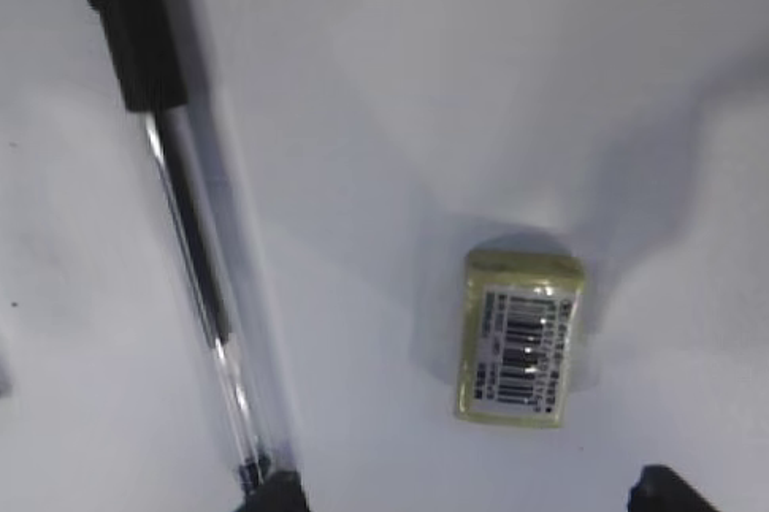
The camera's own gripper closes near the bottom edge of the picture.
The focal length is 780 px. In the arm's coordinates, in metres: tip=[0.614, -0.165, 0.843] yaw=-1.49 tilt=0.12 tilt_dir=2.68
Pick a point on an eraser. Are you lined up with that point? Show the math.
Eraser: pixel (519, 355)
Where the gripper would land: (472, 376)
Offset right in the picture: about 0.009 m
Offset up in the picture: about 0.005 m
Picture right, in the arm's axes = (cos(yaw), sin(yaw)) = (cos(-1.49), sin(-1.49)) = (0.081, -0.997)
Picture up, in the arm's axes = (-sin(yaw), cos(yaw)) = (0.997, 0.081)
Move = offset right * picture right + offset up * picture up = 0.009 * (0.081, -0.997) + 0.005 * (0.997, 0.081) = (0.006, -0.009) m
New position = tip + move = (0.614, -0.165) + (0.006, -0.009) = (0.620, -0.174) m
Length of the move = sqrt(0.006^2 + (-0.009)^2) = 0.011 m
Lined up (within 0.02 m)? 0.011 < 0.02, so yes
